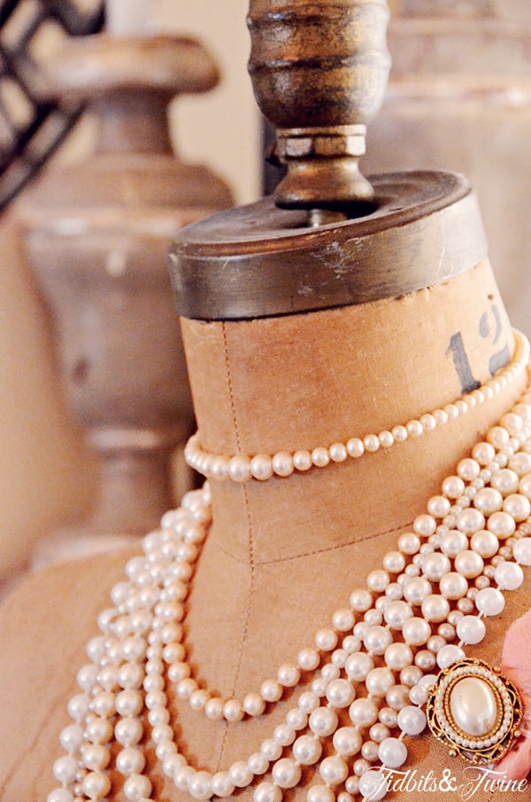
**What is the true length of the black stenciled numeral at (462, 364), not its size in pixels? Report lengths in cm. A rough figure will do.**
2

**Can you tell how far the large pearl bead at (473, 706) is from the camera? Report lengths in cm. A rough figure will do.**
39

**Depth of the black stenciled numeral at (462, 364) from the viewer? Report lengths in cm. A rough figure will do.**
43

